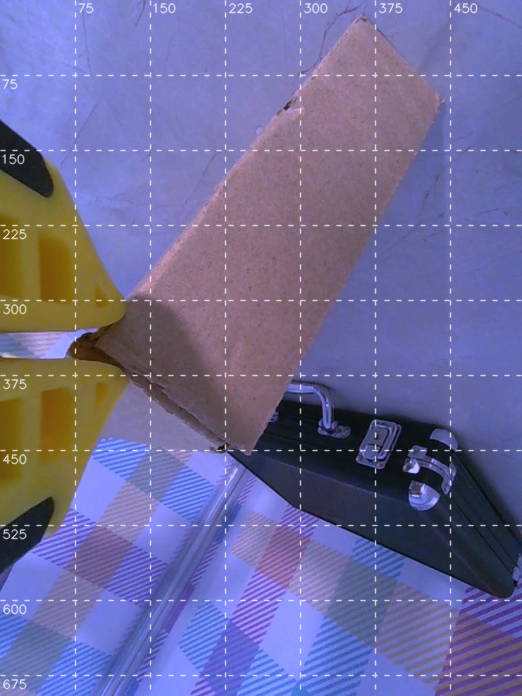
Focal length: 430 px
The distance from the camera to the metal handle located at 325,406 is 37.6 cm.
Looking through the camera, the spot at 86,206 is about 35.3 cm away.
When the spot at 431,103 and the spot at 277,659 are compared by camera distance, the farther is the spot at 277,659.
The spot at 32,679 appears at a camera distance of 71.0 cm.
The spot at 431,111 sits 14.4 cm from the camera.
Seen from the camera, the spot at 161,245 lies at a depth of 33.8 cm.
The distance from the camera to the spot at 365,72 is 13.2 cm.
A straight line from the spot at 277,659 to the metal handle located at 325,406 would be 47.2 cm long.
